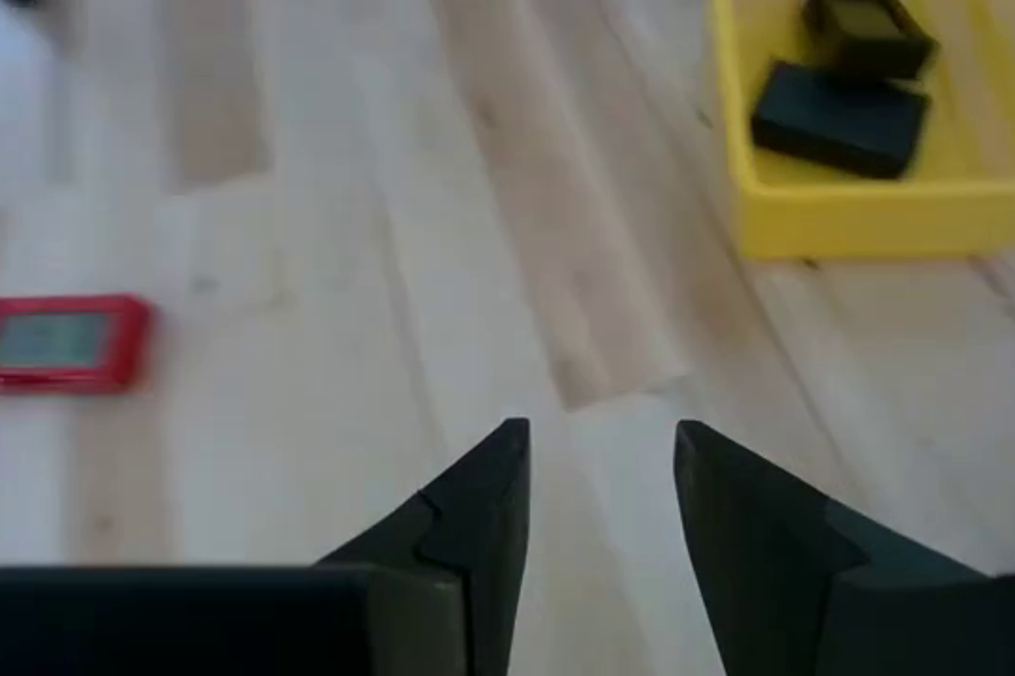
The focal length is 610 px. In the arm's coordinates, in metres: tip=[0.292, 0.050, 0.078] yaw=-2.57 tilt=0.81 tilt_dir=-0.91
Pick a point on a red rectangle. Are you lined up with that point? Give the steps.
Red rectangle: at (55, 342)
Spot straight below the gripper: (607, 528)
Error right in the image ≈ -0.202 m
Error up in the image ≈ 0.067 m
Image right, in the arm's axes = (cos(yaw), sin(yaw)) = (cos(-2.57), sin(-2.57)) = (-0.841, -0.541)
Image up, in the arm's axes = (-sin(yaw), cos(yaw)) = (0.541, -0.841)
Move = error right · image right + error up · image up = -0.202 · (-0.841, -0.541) + 0.067 · (0.541, -0.841) = (0.206, 0.053) m
New position = tip + move = (0.292, 0.050) + (0.206, 0.053) = (0.498, 0.103) m
Distance to move = √(0.206² + 0.053²) = 0.213 m
Lined up (within 0.02 m)? 0.213 ≥ 0.02, so no
